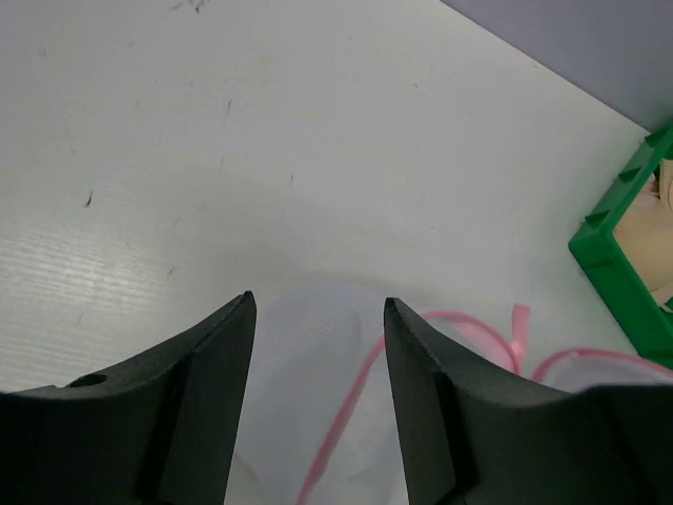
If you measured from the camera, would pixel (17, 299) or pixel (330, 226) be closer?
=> Pixel (17, 299)
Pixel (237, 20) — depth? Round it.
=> 40 cm
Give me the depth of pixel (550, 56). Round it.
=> 59 cm
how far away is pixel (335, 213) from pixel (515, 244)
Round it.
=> 24 cm
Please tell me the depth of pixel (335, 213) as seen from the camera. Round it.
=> 40 cm
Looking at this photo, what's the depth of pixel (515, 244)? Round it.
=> 50 cm
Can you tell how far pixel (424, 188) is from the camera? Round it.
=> 45 cm
